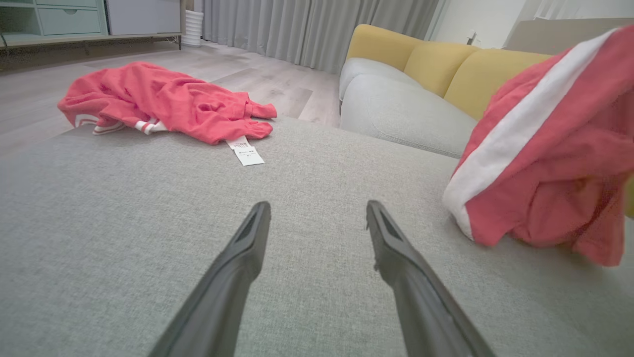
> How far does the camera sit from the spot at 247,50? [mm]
3438
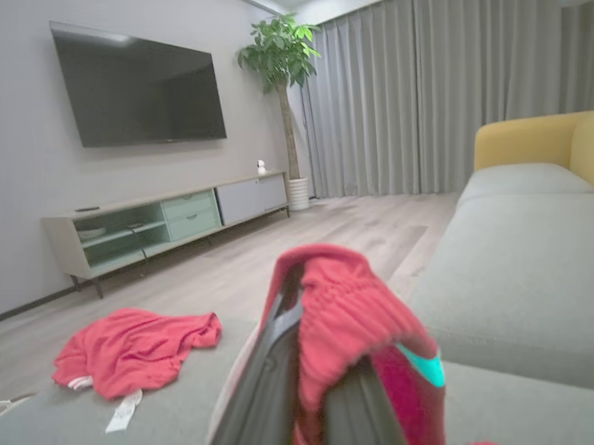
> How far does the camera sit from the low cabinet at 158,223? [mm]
2099
